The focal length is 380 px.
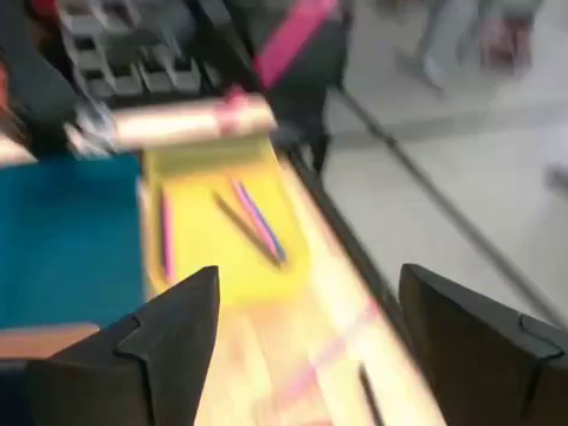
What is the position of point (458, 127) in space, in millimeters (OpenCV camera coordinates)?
(1155, -568, 2566)

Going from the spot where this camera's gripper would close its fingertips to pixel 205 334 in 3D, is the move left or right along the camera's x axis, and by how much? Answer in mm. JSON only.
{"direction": "left", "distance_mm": 25}

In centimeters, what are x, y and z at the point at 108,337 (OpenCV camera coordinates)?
(-3.0, 2.1, 6.3)

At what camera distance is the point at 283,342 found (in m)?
0.437

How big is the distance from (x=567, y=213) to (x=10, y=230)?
2432 millimetres

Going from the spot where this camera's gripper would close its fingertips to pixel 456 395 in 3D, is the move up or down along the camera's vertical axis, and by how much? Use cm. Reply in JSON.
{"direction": "down", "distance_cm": 1.9}

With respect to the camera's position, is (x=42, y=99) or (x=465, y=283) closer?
(x=42, y=99)

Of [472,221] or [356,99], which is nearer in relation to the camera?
[472,221]

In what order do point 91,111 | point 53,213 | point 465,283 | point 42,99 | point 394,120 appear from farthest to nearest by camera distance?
point 394,120 → point 465,283 → point 91,111 → point 53,213 → point 42,99

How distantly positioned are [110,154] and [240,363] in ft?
1.108

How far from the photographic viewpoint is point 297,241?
545 mm

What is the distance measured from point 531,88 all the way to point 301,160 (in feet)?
10.773

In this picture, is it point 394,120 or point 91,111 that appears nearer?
point 91,111

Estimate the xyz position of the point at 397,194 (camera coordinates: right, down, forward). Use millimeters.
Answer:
(583, -95, 1998)

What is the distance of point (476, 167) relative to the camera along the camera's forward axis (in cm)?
226.9

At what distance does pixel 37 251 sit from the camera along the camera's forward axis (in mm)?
476

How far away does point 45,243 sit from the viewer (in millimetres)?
488

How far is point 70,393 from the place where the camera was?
0.131 feet

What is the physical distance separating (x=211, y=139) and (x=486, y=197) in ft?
6.266

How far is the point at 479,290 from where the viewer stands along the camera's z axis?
1.620 m

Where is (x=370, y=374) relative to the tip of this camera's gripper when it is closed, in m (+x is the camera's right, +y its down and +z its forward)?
(0.089, 0.159, 0.313)

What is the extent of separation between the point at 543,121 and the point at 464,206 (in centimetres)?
133.3

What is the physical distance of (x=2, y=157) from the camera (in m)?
0.580

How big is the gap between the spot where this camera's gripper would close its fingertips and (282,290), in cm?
38.4

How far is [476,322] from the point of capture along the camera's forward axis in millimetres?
73

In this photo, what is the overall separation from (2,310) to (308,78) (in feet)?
6.134

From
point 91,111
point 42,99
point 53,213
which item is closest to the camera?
point 42,99
